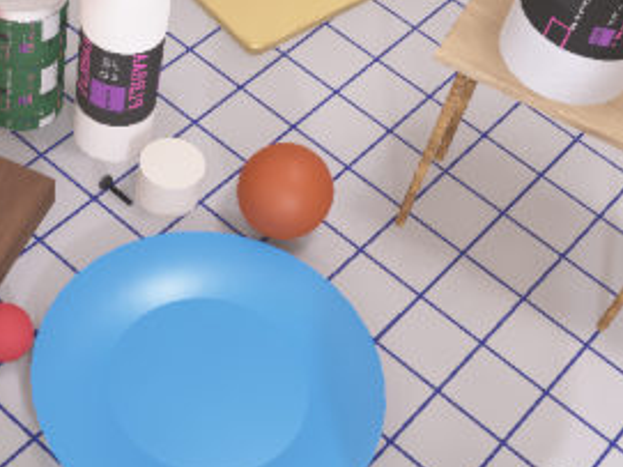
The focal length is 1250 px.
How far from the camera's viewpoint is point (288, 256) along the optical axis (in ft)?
2.930

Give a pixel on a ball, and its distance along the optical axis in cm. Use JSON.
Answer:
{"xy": [3, 332], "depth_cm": 78.4}

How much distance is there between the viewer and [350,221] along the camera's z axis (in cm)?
94.3

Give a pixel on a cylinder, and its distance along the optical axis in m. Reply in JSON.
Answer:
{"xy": [168, 178], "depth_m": 0.889}

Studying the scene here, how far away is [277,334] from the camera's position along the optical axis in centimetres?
86.5

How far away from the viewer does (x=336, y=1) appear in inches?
42.01
